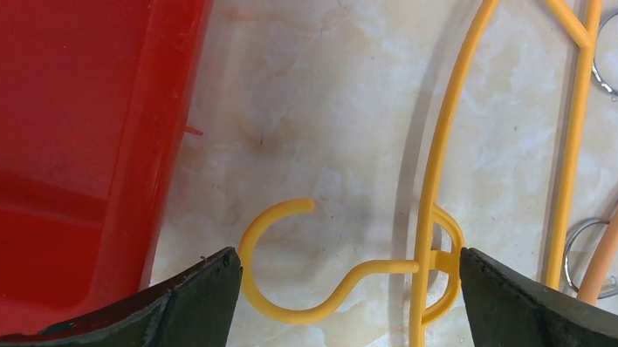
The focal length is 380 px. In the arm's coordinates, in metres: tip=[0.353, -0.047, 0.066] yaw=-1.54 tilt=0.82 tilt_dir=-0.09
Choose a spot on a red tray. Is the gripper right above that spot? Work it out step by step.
Red tray: pixel (85, 64)
Going straight down, the gripper lands at: (336, 240)
Error right in the picture ~ -0.116 m
Error up in the picture ~ 0.084 m
Picture right, in the arm's axes = (cos(yaw), sin(yaw)) = (cos(-1.54), sin(-1.54)) = (0.031, -1.000)
Picture up, in the arm's axes = (-sin(yaw), cos(yaw)) = (1.000, 0.031)
Move = error right * picture right + error up * picture up = -0.116 * (0.031, -1.000) + 0.084 * (1.000, 0.031) = (0.080, 0.119) m
New position = tip + move = (0.353, -0.047) + (0.080, 0.119) = (0.433, 0.072) m
Length of the move = sqrt(0.080**2 + 0.119**2) = 0.143 m
Lined up (within 0.02 m)? 0.143 >= 0.02, so no
